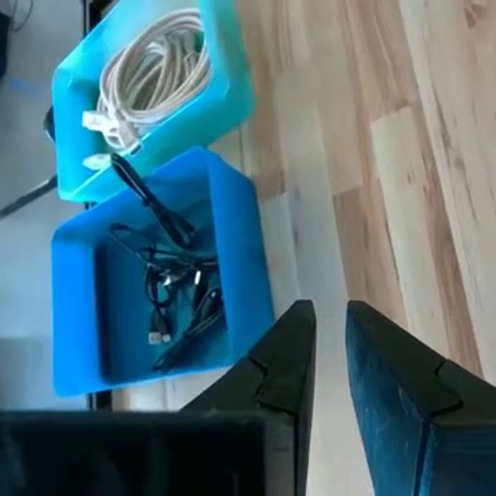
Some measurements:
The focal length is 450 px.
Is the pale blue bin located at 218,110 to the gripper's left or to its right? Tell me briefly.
Left, no doubt.

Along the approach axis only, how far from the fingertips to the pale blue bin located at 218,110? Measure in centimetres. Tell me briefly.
Looks like 34 cm.

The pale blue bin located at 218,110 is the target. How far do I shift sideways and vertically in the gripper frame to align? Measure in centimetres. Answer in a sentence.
Move the gripper 8 cm to the left and 4 cm up.

